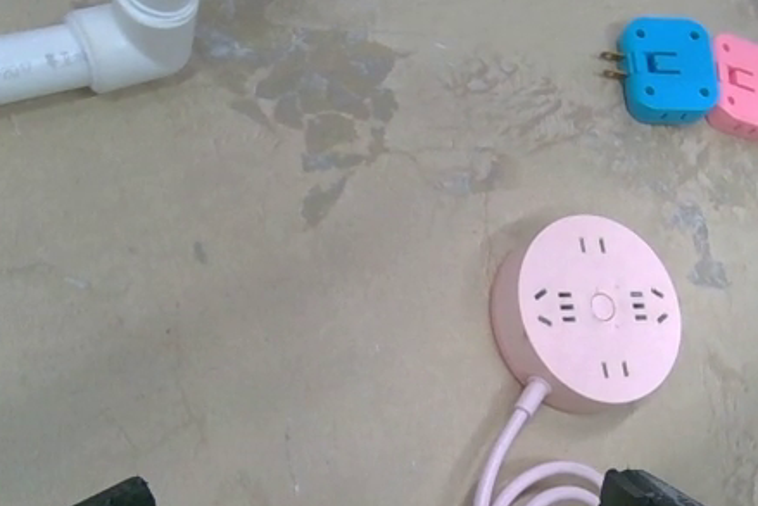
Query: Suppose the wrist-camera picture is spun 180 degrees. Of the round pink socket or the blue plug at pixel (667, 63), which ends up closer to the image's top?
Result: the round pink socket
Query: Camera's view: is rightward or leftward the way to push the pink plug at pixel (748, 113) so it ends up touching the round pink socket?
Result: leftward
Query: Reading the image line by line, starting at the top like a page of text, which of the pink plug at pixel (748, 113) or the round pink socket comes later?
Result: the round pink socket
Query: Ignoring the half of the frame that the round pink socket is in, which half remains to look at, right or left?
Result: left
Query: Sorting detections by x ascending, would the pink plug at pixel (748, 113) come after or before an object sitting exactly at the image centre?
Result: after
